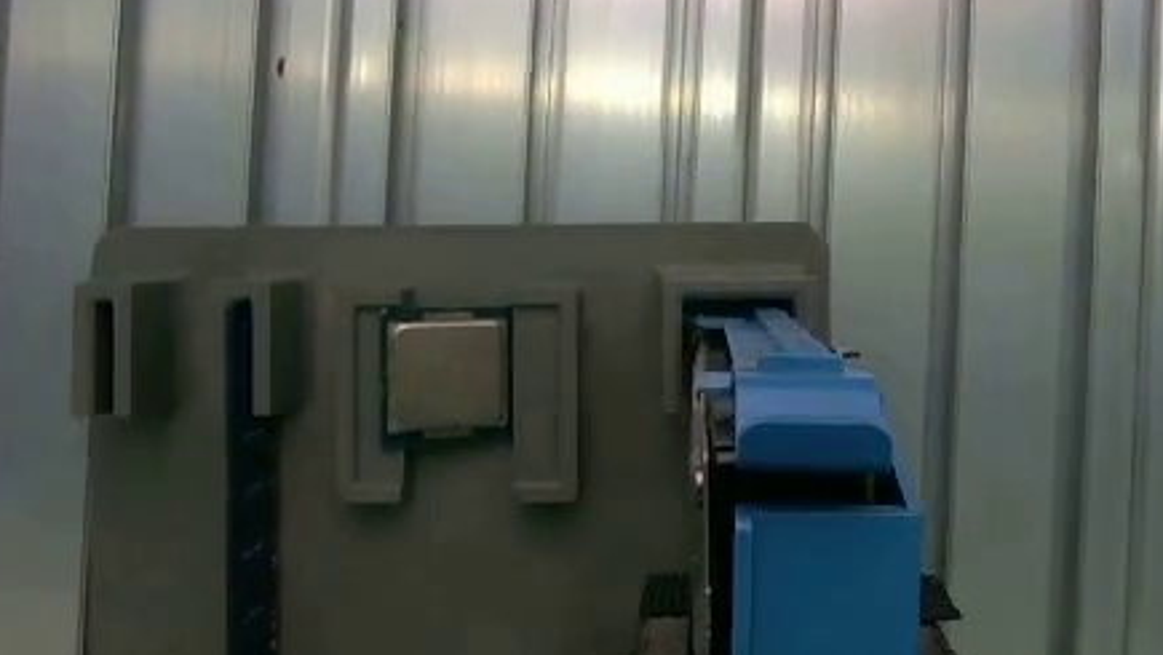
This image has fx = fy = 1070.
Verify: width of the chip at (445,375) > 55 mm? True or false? false
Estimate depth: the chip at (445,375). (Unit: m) 0.290
